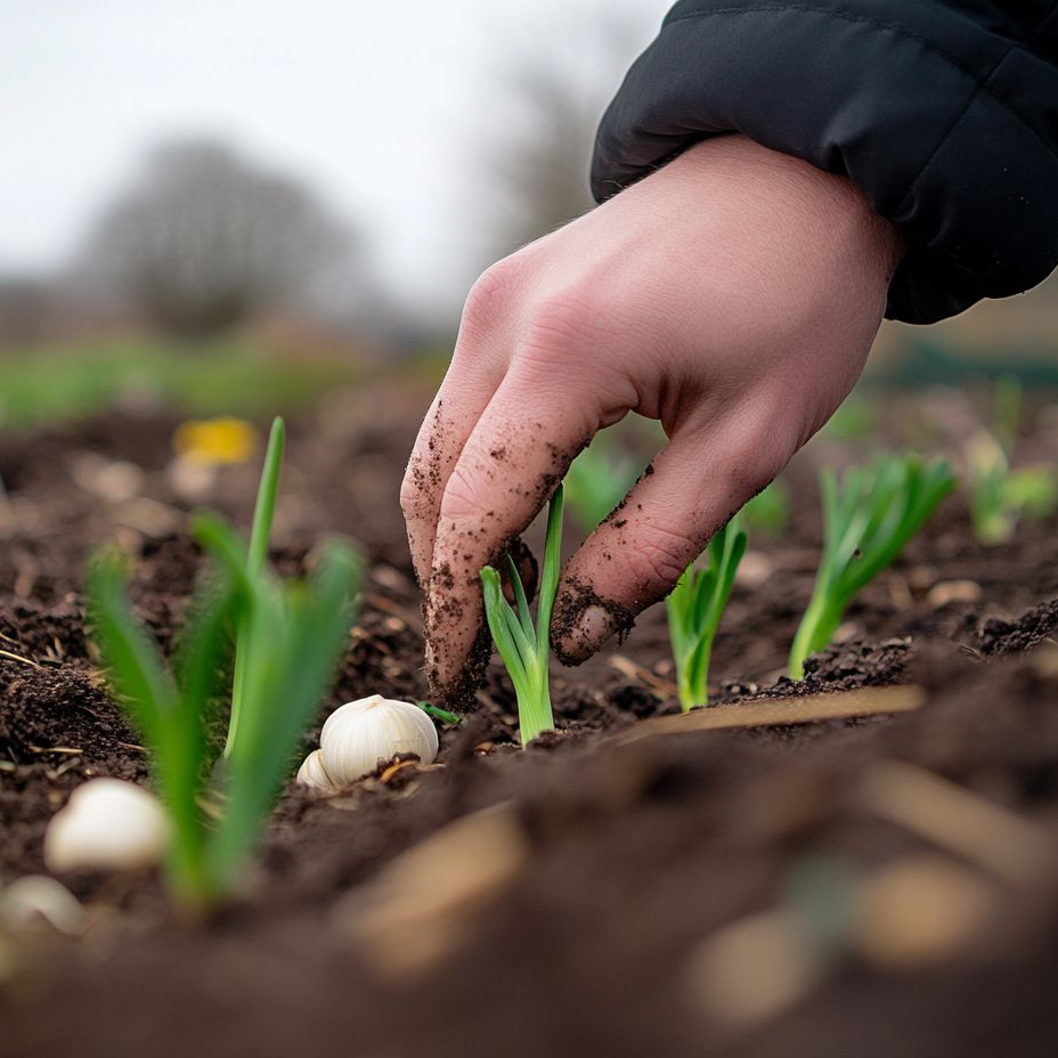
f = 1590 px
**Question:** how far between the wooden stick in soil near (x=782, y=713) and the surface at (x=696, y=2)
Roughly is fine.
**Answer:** 20 centimeters

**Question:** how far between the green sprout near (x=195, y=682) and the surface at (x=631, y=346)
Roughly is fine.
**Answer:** 15 centimeters

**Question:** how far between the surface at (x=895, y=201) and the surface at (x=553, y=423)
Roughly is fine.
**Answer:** 11 centimeters

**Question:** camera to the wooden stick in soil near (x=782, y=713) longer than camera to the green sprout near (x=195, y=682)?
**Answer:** yes

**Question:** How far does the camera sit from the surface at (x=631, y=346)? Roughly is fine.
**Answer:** 39 centimeters

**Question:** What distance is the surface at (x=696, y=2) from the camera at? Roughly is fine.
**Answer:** 45 centimeters

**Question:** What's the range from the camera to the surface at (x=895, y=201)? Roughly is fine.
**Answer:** 41 centimeters

